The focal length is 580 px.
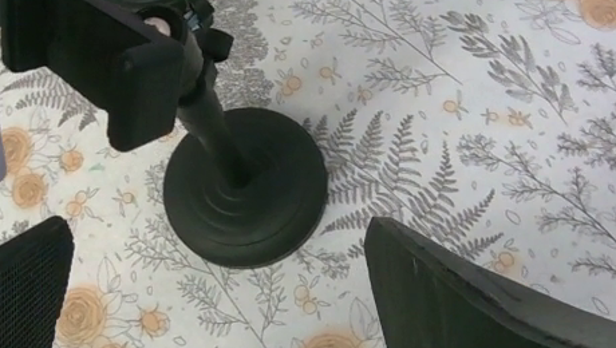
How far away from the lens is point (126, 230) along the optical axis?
0.40 metres

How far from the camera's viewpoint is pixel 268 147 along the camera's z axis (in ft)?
1.28

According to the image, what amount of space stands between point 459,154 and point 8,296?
333 millimetres

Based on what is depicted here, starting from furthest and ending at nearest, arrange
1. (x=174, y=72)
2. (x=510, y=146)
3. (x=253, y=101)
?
(x=253, y=101) > (x=510, y=146) > (x=174, y=72)

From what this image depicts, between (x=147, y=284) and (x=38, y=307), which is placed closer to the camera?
(x=38, y=307)

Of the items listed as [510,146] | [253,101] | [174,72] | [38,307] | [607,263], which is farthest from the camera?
[253,101]

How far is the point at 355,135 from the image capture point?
405 millimetres

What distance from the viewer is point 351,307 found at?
368 mm

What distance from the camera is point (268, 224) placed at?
372mm

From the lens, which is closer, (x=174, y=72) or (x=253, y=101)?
(x=174, y=72)

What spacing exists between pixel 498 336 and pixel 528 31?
37.7cm

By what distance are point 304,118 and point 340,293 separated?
12.4 centimetres

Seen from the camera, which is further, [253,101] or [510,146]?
[253,101]

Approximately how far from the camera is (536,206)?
1.247 feet

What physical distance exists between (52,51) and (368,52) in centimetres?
26.5

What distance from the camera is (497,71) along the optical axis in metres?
0.41

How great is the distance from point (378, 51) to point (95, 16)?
271mm

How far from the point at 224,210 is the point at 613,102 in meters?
0.26

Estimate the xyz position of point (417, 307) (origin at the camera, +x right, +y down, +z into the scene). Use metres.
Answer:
(0.021, 0.026, 0.119)

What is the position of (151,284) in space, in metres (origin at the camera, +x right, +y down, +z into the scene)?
(-0.106, 0.075, 0.382)

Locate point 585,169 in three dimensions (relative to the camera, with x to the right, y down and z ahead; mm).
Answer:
(169, -3, 385)

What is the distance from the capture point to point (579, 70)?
40.8 centimetres

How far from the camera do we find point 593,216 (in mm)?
375
